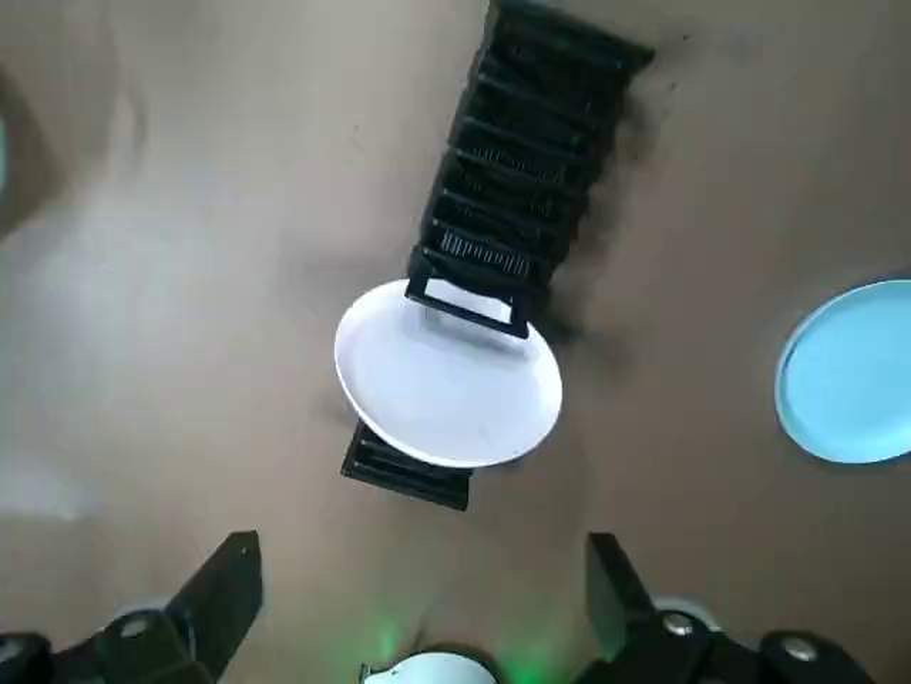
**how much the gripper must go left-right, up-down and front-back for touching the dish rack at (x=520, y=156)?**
Along the gripper's own axes, the dish rack is offset from the fingertips by 6 cm right, 17 cm up and 30 cm forward.

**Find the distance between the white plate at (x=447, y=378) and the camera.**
The depth of the white plate is 45 cm.

